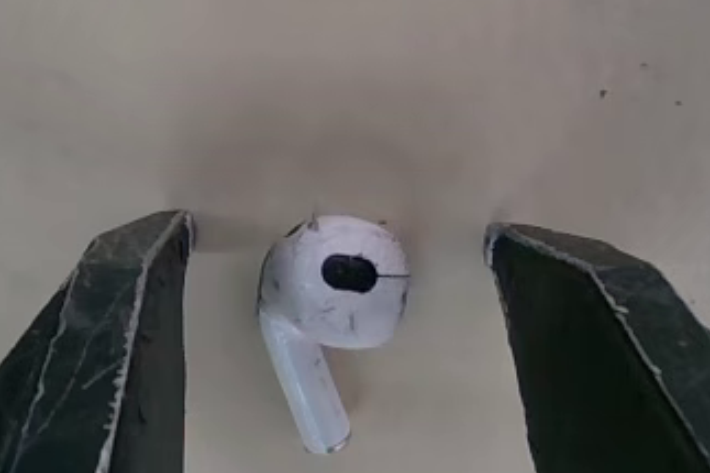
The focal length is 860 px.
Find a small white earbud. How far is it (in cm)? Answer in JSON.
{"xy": [328, 300], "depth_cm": 9.6}
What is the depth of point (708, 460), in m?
0.06
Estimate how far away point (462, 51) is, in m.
0.09
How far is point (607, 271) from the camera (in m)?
0.08
